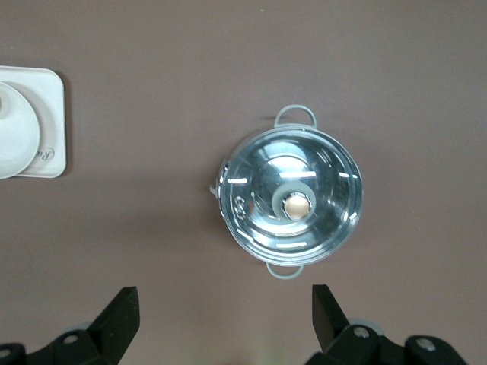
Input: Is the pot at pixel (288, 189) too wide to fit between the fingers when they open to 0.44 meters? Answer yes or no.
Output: no
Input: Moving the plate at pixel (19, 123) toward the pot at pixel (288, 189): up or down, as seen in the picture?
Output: down
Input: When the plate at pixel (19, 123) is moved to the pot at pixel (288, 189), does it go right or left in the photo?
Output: right
